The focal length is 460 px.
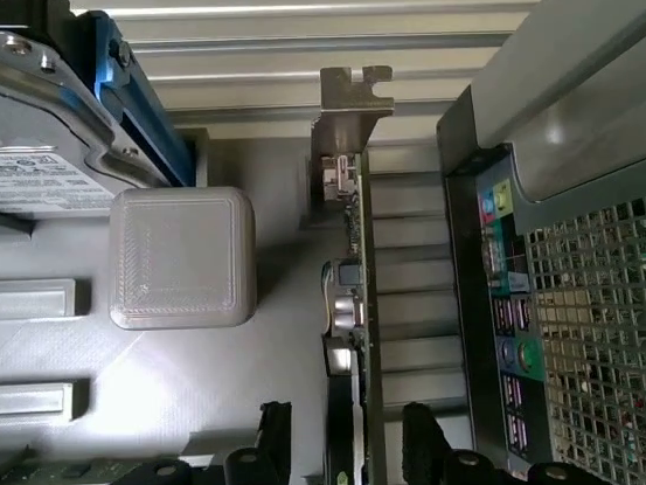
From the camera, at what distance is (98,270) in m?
0.223

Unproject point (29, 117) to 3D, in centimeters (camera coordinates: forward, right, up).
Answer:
(10.9, -7.1, 3.0)

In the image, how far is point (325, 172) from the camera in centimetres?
17.5

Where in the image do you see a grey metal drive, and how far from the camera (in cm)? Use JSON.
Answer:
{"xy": [20, 134], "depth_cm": 11.9}

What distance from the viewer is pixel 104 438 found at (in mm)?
213

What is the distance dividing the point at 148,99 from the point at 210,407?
147mm

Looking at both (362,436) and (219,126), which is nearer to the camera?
(362,436)

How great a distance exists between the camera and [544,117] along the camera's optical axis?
166mm

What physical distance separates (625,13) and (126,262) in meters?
0.128

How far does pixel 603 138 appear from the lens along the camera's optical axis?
0.467ft

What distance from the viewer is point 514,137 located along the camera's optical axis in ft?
0.611

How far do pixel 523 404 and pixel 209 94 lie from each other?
218 millimetres

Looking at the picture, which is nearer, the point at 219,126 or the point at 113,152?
the point at 113,152

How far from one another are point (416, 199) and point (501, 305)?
71mm

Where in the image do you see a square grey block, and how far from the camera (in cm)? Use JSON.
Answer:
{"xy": [182, 257], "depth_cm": 8.9}

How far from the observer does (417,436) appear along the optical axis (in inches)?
4.53

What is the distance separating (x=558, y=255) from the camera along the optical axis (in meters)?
0.170

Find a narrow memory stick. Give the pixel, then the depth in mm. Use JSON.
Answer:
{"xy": [42, 472], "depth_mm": 197}

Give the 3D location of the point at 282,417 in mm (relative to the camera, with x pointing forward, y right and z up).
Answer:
(122, -11, -47)

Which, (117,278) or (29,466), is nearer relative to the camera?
(117,278)
